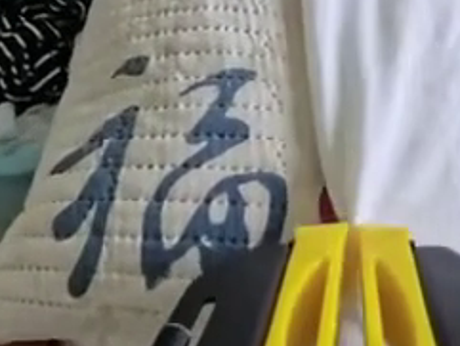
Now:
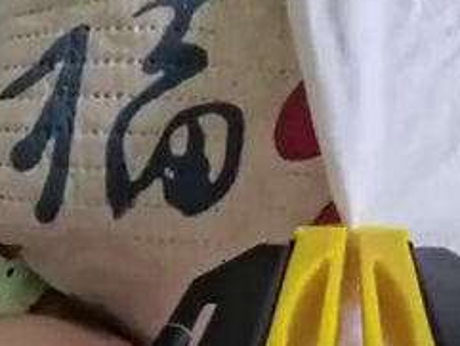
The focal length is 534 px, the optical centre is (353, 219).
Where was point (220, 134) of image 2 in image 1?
[262, 203]
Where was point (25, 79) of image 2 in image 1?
[76, 155]
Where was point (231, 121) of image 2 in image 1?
[274, 190]
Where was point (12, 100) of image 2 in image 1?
[61, 174]
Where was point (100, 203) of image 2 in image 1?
[133, 273]
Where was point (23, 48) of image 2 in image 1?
[78, 131]
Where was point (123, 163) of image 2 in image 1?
[159, 230]
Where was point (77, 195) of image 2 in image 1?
[111, 265]
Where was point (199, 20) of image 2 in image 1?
[242, 97]
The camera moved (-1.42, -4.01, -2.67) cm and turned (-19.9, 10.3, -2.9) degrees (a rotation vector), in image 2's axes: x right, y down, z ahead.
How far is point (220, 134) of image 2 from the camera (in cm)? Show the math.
Same point in image 1: (262, 203)
Lens distortion: small
With the camera's turn undone = (262, 203) rotated by (19.9, -10.3, 2.9) degrees = (153, -7)
Disparity in y = -7 - 134 = -141 px
Pixels from centre = -7 - 219 = -226 px
Depth = (focal length · move down - pixels from centre · move ahead) / disparity = (534 · (-4.01) - (-226) · (-2.67)) / (-141) = (-2141.34 - 603.42) / (-141) = -2744.76 / (-141) = 19.5 cm
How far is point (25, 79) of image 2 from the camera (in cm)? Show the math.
Same point in image 1: (76, 155)
Lens distortion: too large to triangulate
Depth ≈ 18.1 cm
